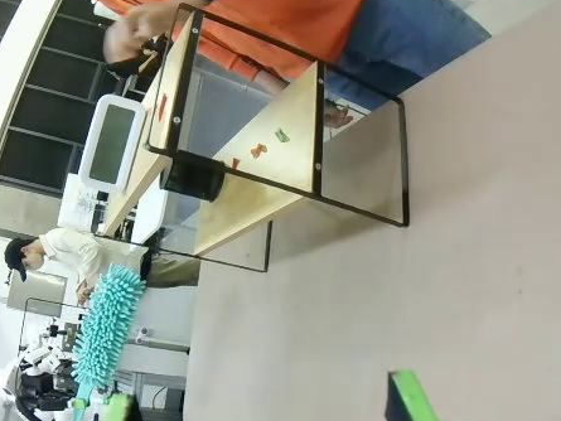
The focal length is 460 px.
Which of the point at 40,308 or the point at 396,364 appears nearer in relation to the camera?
the point at 396,364

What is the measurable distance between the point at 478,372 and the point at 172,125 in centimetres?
42.1

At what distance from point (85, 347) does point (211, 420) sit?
344 mm

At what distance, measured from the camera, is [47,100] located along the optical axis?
17.356 feet

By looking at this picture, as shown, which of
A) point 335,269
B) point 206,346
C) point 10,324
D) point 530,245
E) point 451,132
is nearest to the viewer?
point 530,245

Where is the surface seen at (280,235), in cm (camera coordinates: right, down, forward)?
(0.0, 4.9, 91.3)

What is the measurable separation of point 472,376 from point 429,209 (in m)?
0.223

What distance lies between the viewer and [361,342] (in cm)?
62.0

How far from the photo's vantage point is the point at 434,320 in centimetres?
51.8

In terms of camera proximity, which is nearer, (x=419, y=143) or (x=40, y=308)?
(x=419, y=143)

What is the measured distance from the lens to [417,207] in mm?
595

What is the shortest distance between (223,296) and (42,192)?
5.236m

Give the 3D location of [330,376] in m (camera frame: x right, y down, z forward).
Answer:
(0.079, 0.251, 0.656)

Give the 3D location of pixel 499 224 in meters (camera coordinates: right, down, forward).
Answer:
(0.248, 0.012, 0.470)

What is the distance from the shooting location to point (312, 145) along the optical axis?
55.6 cm

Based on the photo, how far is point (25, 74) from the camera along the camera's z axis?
5151mm

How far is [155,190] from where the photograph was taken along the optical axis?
2.097m

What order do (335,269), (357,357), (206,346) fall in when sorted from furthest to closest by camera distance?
(206,346) > (335,269) > (357,357)

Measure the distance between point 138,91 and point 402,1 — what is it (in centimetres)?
547.3

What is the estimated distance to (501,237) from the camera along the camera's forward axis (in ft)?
1.523

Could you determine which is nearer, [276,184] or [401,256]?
[276,184]

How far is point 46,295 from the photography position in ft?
17.154

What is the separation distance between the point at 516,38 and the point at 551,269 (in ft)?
0.973
